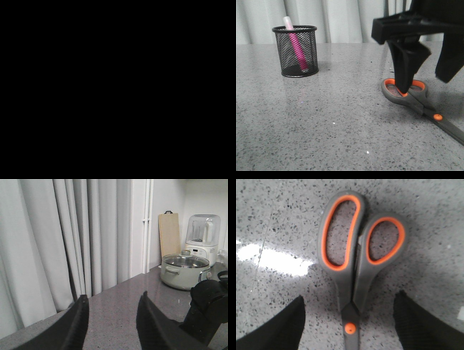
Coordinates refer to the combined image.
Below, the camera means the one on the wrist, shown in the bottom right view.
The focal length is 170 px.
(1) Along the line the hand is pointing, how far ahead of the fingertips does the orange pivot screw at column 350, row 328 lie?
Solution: approximately 3 centimeters
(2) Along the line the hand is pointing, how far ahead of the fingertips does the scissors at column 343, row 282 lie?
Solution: approximately 4 centimeters
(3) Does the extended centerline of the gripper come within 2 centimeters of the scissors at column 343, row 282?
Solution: yes
